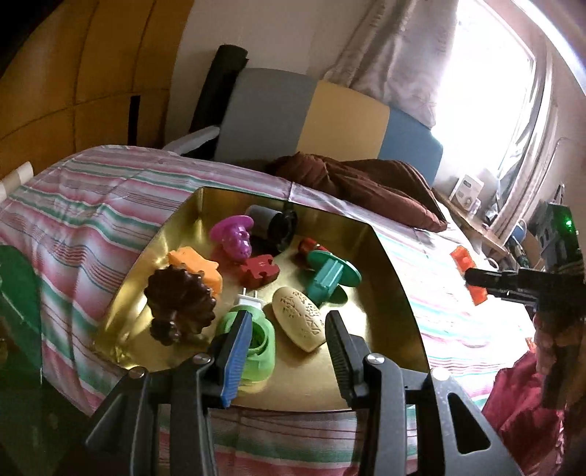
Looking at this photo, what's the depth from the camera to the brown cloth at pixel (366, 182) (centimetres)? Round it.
I'd estimate 54 centimetres.
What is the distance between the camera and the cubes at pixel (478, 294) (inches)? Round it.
Roughly 7 inches from the viewpoint.
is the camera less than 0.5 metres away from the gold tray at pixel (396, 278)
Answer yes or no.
yes
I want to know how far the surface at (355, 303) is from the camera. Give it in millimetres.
Roughly 278 millimetres from the viewpoint.
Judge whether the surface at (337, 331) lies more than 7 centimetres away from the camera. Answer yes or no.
yes
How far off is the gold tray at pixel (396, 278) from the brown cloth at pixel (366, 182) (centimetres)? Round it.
I'd say 37 centimetres.
